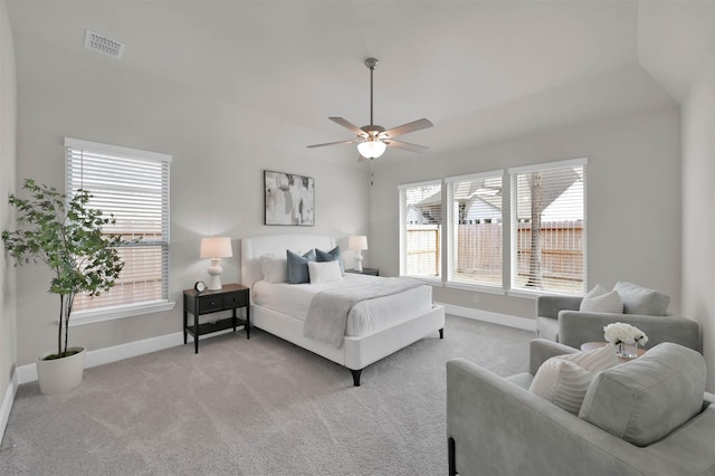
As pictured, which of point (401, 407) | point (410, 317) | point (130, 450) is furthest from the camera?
point (410, 317)

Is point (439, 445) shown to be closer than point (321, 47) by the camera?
Yes

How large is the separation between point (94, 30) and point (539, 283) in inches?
226

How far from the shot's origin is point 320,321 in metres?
3.17

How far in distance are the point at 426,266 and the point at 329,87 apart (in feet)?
11.4

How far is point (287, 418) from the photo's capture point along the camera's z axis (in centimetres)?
234

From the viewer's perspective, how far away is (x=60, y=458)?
1.94 metres

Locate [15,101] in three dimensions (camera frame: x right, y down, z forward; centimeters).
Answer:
(-302, -121, 277)

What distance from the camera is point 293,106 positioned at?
167 inches

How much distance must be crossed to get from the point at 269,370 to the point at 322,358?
577 mm

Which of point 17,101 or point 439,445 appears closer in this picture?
point 439,445

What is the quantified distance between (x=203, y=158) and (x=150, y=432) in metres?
3.11

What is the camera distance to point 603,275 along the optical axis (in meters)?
3.87

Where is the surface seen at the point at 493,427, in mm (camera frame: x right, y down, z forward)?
(589, 822, 1363)

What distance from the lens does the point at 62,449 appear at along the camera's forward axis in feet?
6.62

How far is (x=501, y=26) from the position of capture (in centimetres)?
266

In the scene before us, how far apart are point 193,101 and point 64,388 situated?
128 inches

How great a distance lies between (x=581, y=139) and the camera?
13.1ft

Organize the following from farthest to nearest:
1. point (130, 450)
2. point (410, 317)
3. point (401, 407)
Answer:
point (410, 317), point (401, 407), point (130, 450)

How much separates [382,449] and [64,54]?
4.34 m

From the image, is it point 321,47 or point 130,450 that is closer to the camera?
point 130,450

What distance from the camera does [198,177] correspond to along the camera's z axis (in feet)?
13.2

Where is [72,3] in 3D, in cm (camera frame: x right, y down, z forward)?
(-231, -190, 255)
